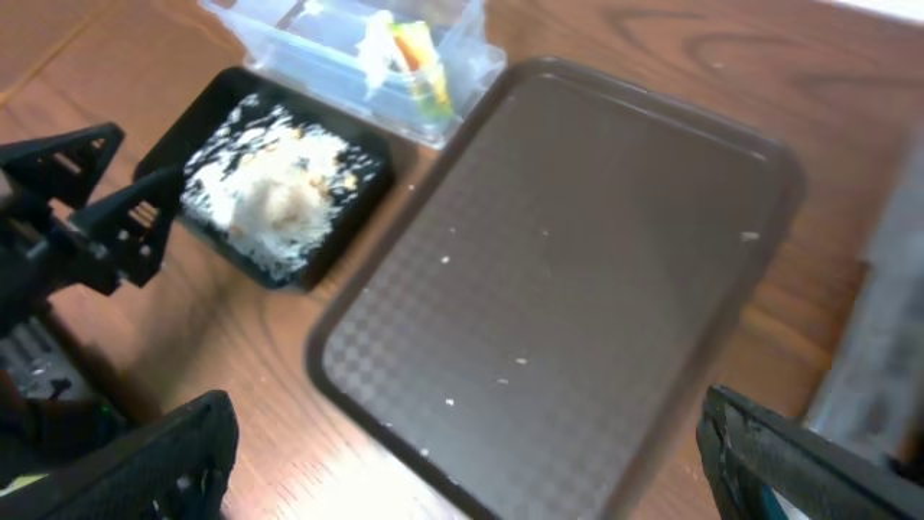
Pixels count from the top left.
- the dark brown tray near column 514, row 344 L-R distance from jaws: Right by 5 centimetres.
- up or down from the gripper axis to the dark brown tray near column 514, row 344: Down.
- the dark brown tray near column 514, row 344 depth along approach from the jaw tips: 26 centimetres.
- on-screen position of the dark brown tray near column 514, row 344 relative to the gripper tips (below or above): Above.
